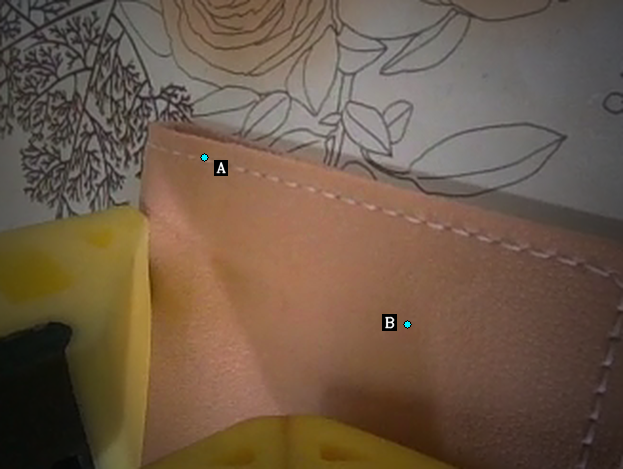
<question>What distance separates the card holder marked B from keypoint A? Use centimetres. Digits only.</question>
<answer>3.9</answer>
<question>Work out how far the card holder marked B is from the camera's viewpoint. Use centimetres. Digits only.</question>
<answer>9.6</answer>
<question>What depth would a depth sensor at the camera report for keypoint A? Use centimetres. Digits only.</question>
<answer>11.0</answer>
